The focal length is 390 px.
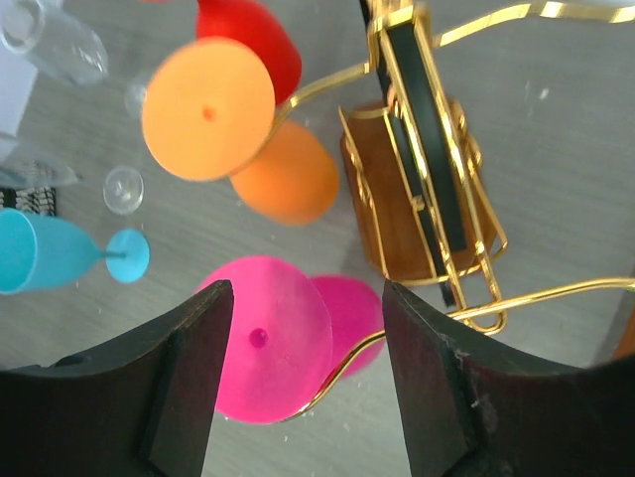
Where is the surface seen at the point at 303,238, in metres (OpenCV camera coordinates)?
(-0.011, -0.006, 0.472)

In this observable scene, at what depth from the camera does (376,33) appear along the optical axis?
0.575 feet

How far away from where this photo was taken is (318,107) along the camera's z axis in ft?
1.564

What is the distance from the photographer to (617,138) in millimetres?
385

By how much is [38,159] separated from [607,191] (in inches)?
23.40

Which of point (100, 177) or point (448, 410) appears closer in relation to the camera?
point (448, 410)

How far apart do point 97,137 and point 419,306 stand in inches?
23.67

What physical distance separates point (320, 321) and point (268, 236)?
31.8 centimetres

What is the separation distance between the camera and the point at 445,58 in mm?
437

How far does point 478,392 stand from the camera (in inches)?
2.58

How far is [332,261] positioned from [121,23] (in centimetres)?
47.8

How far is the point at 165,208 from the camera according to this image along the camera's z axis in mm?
531

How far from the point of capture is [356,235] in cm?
45.3

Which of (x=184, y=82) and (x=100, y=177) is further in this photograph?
(x=100, y=177)

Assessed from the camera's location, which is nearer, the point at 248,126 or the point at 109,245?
the point at 248,126

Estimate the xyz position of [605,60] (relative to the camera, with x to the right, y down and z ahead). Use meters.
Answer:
(0.298, -0.186, 0.392)

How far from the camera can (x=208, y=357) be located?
11.6cm
